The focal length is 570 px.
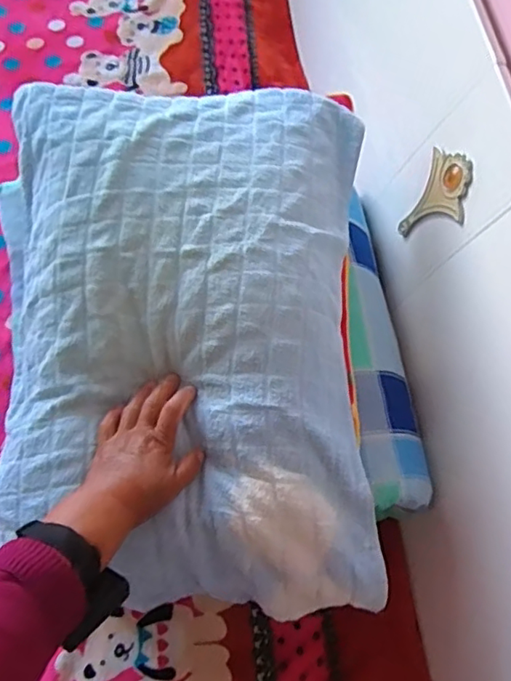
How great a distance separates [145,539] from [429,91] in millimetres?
807

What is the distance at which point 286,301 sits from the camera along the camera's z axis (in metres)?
0.570

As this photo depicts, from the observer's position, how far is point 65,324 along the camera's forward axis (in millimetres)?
591

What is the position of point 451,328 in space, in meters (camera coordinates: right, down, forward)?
(0.232, -0.013, 0.676)

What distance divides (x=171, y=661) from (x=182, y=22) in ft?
3.568

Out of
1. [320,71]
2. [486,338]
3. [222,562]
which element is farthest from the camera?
[320,71]

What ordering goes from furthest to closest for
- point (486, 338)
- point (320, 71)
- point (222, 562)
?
point (320, 71) > point (486, 338) > point (222, 562)

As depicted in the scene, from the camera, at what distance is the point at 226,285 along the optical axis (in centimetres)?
57.0

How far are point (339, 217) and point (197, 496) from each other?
0.348m

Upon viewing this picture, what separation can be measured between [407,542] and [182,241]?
0.478 metres

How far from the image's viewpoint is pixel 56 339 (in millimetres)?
592

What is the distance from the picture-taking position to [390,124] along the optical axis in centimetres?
100.5

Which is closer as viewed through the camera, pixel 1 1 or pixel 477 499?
pixel 477 499

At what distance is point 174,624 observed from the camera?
2.325ft

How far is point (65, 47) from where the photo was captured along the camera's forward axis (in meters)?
1.121

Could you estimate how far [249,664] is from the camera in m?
0.686

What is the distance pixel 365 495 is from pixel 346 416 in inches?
3.14

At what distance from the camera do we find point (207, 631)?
2.308 feet

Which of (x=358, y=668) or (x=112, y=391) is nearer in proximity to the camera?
(x=112, y=391)

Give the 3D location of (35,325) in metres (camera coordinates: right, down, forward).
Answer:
(-0.235, -0.014, 0.616)

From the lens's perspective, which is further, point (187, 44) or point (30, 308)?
point (187, 44)

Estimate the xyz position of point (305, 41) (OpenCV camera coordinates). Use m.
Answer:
(0.094, -0.552, 1.096)

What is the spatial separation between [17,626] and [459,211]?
58.8 cm
